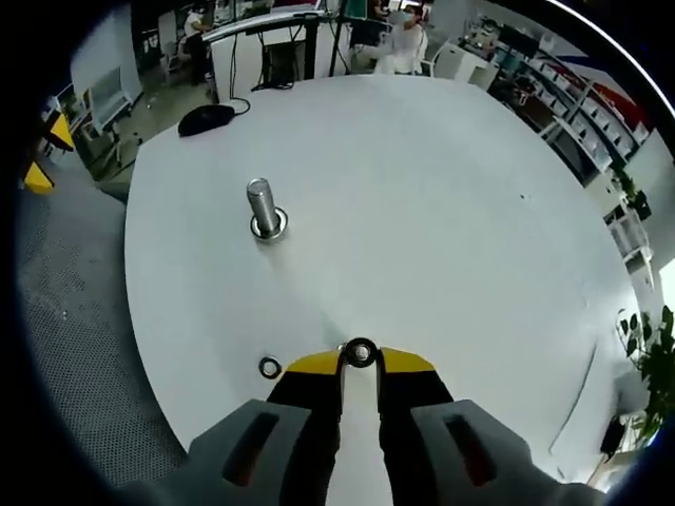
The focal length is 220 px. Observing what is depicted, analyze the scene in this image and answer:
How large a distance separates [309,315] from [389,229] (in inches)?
4.74

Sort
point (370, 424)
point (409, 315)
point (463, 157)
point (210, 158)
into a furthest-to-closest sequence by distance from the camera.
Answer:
1. point (463, 157)
2. point (210, 158)
3. point (409, 315)
4. point (370, 424)

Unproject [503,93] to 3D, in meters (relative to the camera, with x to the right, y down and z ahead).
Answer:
(2.669, -2.826, 2.464)

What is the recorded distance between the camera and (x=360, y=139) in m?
0.30

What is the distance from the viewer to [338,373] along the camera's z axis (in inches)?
3.25

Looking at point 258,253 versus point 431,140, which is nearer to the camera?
point 258,253

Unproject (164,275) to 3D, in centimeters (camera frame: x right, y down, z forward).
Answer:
(-20.0, 2.4, 17.3)

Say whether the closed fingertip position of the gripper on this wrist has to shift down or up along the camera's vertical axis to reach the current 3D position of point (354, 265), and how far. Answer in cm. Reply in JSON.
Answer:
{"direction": "up", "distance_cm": 4.4}

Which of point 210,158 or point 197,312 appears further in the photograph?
point 210,158

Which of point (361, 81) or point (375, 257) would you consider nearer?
point (375, 257)

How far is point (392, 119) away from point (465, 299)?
1.058ft

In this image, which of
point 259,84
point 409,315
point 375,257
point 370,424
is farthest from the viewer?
point 259,84

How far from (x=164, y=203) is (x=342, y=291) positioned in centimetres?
25.9

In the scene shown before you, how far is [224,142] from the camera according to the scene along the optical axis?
26.9 cm

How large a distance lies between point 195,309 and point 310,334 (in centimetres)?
11.3

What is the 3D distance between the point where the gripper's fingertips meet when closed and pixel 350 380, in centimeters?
6.2

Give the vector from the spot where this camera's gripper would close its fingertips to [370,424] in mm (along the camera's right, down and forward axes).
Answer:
(4, 88, 18)

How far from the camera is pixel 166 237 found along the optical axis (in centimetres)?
19.1

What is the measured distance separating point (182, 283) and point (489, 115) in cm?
80.5

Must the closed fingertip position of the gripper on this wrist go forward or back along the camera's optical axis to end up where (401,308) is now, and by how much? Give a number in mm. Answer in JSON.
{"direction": "forward", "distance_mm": 69}

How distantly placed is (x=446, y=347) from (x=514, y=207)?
0.27 metres

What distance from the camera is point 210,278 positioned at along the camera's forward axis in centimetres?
18.2

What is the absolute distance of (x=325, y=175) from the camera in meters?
0.26

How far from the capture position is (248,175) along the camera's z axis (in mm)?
243

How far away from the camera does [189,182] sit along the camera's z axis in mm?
228

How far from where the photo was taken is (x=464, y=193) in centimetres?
28.1

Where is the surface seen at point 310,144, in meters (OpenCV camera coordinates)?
(-0.058, -0.151, 0.281)
